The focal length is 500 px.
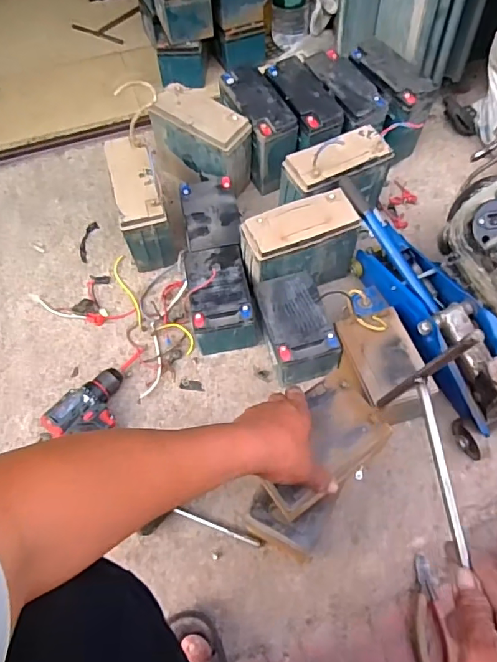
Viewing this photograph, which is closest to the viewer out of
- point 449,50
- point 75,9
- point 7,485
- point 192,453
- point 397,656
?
point 7,485

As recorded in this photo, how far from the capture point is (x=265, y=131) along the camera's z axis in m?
0.888

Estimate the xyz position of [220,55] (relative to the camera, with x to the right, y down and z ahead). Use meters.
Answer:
(-0.068, -0.660, 1.184)

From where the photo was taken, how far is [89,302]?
923mm

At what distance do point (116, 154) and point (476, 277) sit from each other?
606 millimetres

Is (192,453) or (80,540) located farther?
(192,453)

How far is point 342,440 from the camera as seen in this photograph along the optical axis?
57.4cm

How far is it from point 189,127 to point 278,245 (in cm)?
29.8

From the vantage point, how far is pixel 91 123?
1.135 meters

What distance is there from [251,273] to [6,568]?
640 millimetres

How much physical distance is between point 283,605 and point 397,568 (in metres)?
0.165

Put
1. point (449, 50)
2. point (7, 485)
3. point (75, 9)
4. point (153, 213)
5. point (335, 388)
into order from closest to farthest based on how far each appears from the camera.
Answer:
point (7, 485), point (335, 388), point (153, 213), point (449, 50), point (75, 9)

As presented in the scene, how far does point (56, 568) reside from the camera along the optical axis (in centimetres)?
28.1

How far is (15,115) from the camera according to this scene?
1.159 meters

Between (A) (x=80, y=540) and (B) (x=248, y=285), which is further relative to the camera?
(B) (x=248, y=285)

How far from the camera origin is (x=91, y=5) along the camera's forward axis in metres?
1.443

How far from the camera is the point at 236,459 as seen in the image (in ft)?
1.417

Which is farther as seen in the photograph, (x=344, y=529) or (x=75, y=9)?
(x=75, y=9)

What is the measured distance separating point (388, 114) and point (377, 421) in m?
0.633

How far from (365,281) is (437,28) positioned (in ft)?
1.791

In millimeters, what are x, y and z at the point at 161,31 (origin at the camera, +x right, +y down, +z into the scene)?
(-205, -708, 1169)

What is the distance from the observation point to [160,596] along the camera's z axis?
68.5cm

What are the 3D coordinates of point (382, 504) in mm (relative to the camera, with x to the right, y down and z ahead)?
(194, 250, 730)
